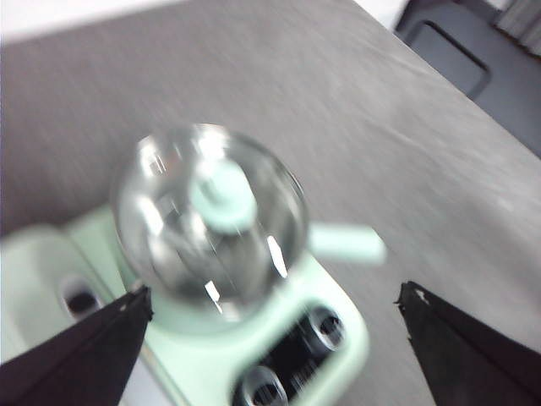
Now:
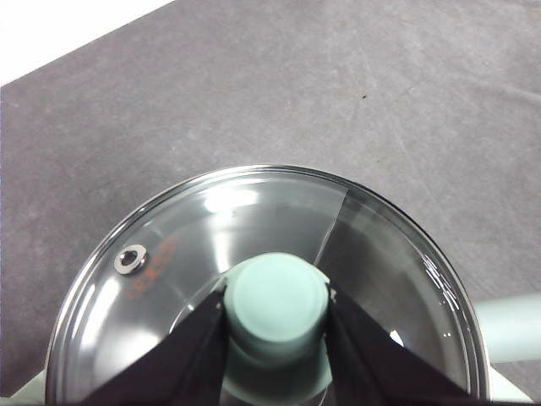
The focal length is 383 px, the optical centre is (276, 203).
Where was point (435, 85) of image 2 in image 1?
[342, 115]
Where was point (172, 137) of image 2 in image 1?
[155, 108]
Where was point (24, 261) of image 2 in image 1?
[39, 171]
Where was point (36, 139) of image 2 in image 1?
[51, 86]
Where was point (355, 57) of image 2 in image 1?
[294, 82]
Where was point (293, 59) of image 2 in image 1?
[251, 73]
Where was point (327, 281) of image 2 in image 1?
[249, 183]
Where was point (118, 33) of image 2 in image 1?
[120, 19]
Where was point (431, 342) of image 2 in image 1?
[293, 229]
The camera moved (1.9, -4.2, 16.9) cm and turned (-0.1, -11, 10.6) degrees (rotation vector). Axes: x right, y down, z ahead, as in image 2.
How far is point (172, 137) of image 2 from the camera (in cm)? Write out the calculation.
Match in image 1: (155, 108)
Lens distortion: small
With the camera's turn undone = (155, 108) rotated by (0.1, 11, -10.6) degrees = (217, 128)
Shift in x = 217 - 172 = 45 px
Pixels from centre = 217 - 276 = -59 px
Depth = (focal length * move right - pixels from centre * move ahead) / shift = (383 * 1.9 - (-59) * 16.9) / 45 = (727.7 - (-997.1)) / 45 = 1724.8 / 45 = 38.3 cm
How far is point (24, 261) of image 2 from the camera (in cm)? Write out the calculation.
Match in image 1: (39, 171)
Lens distortion: small
With the camera's turn undone = (39, 171) rotated by (0.1, 11, -10.6) degrees = (129, 207)
Shift in x = 129 - 24 = 105 px
Pixels from centre = 129 - 276 = -147 px
Depth = (focal length * move right - pixels from centre * move ahead) / shift = (383 * 1.9 - (-147) * 16.9) / 105 = (727.7 - (-2484.3)) / 105 = 3212 / 105 = 30.6 cm
